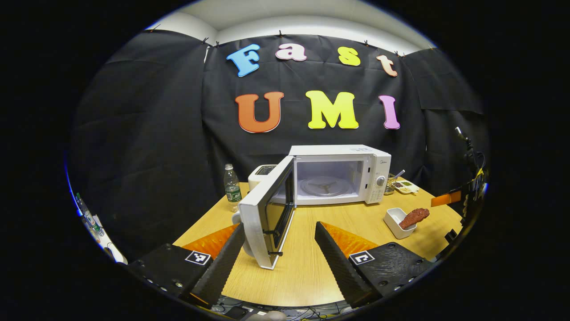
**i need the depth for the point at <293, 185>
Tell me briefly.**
Roughly 501 millimetres.

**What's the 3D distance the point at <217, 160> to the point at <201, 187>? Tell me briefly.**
Close to 224 millimetres.

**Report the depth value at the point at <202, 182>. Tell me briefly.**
The depth is 781 millimetres.

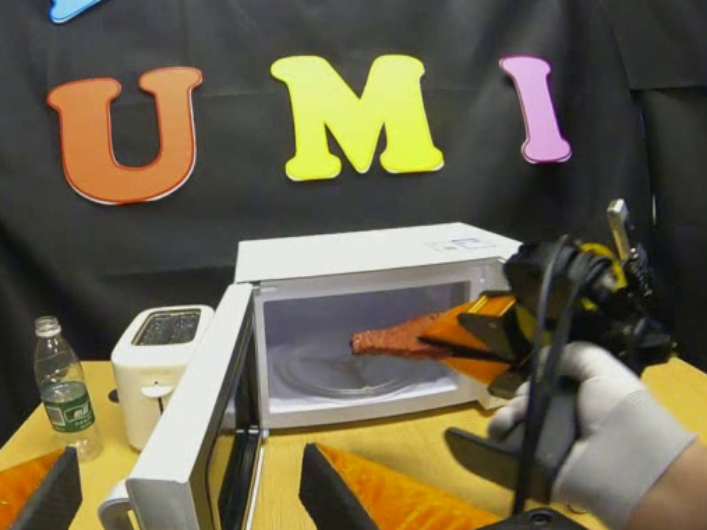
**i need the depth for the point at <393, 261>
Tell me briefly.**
Roughly 536 millimetres.

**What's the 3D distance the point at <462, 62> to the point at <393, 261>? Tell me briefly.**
Close to 680 millimetres.

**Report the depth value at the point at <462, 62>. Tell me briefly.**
The depth is 921 millimetres.

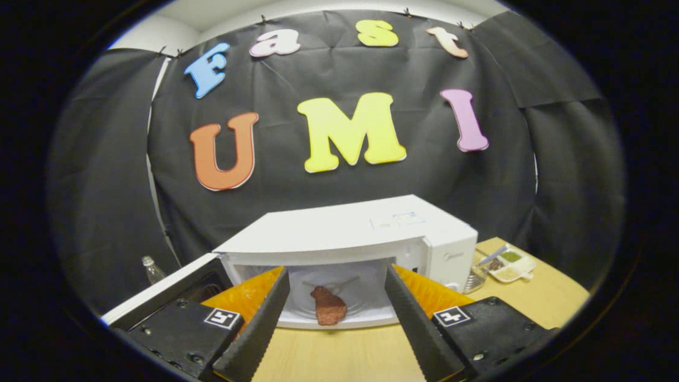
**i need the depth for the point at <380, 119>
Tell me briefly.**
Roughly 659 millimetres.

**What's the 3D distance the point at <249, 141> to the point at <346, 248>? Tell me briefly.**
Close to 603 millimetres.

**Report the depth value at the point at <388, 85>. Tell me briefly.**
The depth is 644 millimetres.

